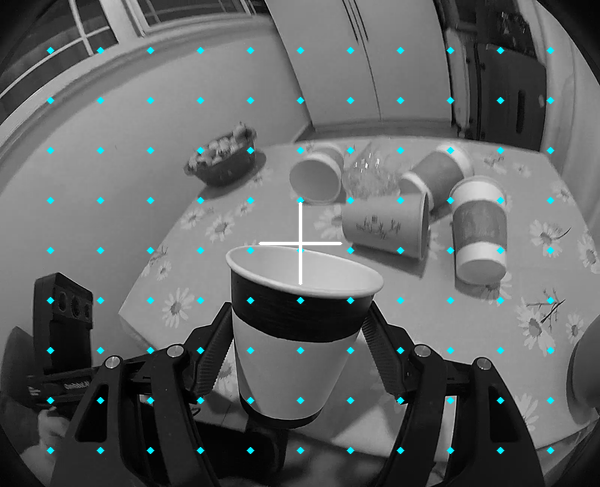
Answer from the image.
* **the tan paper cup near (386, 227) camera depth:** 20.9 centimetres
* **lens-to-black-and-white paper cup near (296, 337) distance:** 8.0 centimetres
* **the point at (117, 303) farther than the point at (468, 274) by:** 36.4 centimetres
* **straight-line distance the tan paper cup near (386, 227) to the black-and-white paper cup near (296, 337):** 16.4 centimetres
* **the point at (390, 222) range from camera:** 20.5 centimetres
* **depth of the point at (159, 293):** 33.0 centimetres
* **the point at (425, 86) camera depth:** 100.5 centimetres
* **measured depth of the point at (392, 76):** 105.0 centimetres
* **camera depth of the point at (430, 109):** 111.9 centimetres
